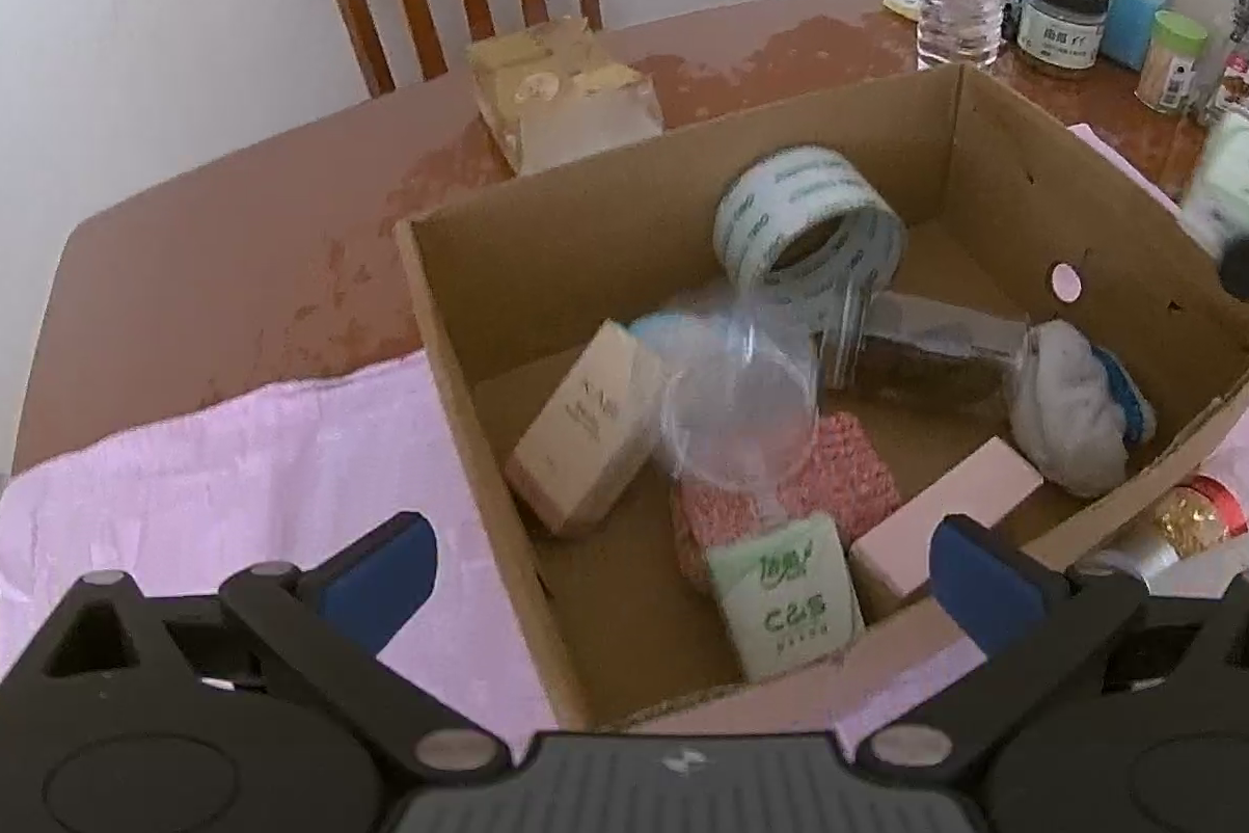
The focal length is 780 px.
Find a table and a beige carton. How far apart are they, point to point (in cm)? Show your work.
Table: pixel (226, 253), depth ≈ 45.4 cm
Beige carton: pixel (585, 440), depth ≈ 29.8 cm
Difference across the image ≈ 28.6 cm
Depth difference = 45.4 − 29.8 = 15.6 cm
Straight-line distance = √(difference across the image² + depth difference²) = √(28.6² + 15.6²) = 32.6 cm
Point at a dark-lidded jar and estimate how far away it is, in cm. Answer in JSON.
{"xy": [1064, 27], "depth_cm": 52.5}
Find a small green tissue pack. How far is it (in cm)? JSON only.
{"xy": [784, 601], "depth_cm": 24.7}
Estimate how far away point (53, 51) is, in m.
0.75
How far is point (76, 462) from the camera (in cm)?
33.5
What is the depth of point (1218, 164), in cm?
17.9
